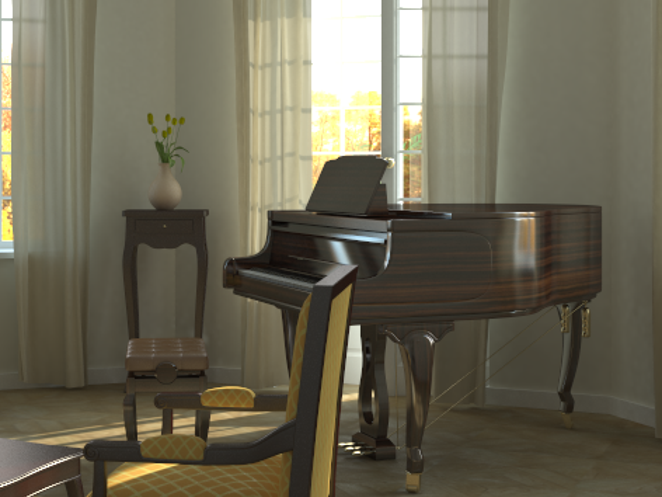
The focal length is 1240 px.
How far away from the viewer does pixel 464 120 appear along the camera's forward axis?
720 cm

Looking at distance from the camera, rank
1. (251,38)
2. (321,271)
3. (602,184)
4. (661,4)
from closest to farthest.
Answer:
(321,271) < (661,4) < (602,184) < (251,38)

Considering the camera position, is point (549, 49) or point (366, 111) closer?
point (549, 49)

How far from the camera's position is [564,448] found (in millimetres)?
6244

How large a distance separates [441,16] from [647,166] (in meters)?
1.45

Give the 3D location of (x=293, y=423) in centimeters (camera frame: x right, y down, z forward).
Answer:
(-9, 41, 299)

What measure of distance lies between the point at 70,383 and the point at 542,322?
2.89 meters

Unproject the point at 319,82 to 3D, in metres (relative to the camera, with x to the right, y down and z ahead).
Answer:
(-0.08, -1.08, 8.04)

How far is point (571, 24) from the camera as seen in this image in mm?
7097

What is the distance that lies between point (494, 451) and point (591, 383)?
1.24 m

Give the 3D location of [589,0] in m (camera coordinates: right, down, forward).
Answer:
(1.46, -1.40, 7.05)

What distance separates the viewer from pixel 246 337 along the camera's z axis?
7736 millimetres

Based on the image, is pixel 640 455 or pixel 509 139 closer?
pixel 640 455

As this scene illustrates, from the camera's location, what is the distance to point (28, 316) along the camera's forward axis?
25.3 ft

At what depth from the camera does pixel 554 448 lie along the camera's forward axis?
20.5 ft

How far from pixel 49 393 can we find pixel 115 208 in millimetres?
1246

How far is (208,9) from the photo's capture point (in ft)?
26.1

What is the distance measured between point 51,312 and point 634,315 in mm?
3480

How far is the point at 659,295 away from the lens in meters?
6.36

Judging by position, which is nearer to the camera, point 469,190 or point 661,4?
point 661,4

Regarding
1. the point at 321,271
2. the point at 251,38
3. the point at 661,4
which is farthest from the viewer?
the point at 251,38

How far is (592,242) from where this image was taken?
6223mm

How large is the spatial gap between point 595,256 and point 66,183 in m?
3.27
